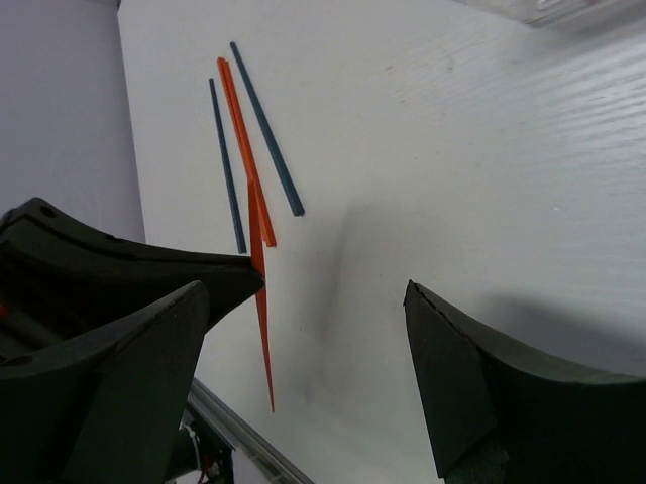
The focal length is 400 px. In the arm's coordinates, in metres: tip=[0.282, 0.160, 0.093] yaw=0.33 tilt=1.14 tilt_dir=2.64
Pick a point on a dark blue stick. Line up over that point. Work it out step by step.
Dark blue stick: at (284, 173)
Going straight down, the gripper lands at: (447, 268)
Offset right in the picture ~ -0.152 m
Offset up in the picture ~ 0.050 m
Picture right, in the arm's axes = (cos(yaw), sin(yaw)) = (cos(0.33), sin(0.33)) = (0.946, 0.324)
Picture up, in the arm's axes = (-sin(yaw), cos(yaw)) = (-0.324, 0.946)
Move = offset right * picture right + offset up * picture up = -0.152 * (0.946, 0.324) + 0.050 * (-0.324, 0.946) = (-0.160, -0.002) m
Goal = tip + move = (0.282, 0.160) + (-0.160, -0.002) = (0.122, 0.158) m
Length of the move = sqrt((-0.160)**2 + (-0.002)**2) = 0.160 m
Lined up before moving (within 0.02 m)? 0.160 >= 0.02, so no
